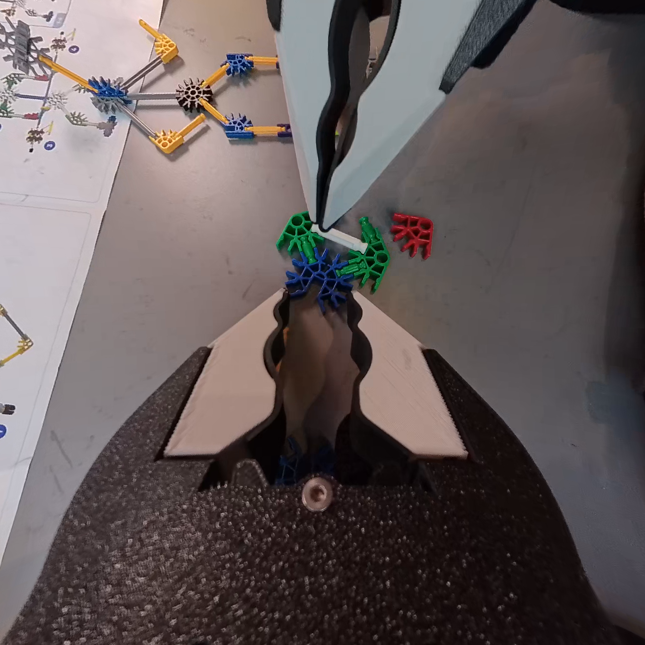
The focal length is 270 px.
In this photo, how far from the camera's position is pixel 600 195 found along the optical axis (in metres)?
0.17

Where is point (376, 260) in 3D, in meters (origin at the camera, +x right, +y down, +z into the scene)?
(0.031, -0.036, 0.156)

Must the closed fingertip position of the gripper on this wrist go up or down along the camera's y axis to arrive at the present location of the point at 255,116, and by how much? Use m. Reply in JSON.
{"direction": "up", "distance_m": 0.122}

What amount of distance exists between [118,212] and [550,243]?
0.26 meters

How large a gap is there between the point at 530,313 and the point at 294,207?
0.15m

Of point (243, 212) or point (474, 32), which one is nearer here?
point (474, 32)

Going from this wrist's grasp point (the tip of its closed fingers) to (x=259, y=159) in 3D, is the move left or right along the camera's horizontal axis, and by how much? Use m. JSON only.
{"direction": "left", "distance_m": 0.040}

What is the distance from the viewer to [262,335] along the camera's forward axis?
0.332 ft

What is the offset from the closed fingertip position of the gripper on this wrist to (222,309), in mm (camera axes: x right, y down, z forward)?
(-57, 7, 1)

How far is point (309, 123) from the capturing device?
102mm

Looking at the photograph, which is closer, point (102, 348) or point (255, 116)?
point (102, 348)

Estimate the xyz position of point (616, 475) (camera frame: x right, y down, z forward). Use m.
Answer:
(0.151, 0.078, 0.139)

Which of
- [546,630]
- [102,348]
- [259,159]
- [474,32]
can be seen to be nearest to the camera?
[546,630]

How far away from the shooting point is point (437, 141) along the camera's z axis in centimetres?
17.7

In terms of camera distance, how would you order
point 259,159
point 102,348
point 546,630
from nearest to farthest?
point 546,630
point 102,348
point 259,159

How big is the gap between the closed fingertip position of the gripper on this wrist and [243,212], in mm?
73

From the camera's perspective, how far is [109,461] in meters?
0.06

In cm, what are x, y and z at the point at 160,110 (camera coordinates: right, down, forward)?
(-10.7, -14.0, 17.8)

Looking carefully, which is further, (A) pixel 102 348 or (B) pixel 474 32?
(A) pixel 102 348

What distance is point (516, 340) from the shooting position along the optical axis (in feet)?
0.50

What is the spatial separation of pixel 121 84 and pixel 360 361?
0.23 m

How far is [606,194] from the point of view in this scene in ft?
0.56

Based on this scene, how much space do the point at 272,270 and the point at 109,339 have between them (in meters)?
0.10

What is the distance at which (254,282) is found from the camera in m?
0.16

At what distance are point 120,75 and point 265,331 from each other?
0.723 ft

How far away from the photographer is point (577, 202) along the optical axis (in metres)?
0.17

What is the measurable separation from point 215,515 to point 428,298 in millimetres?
143
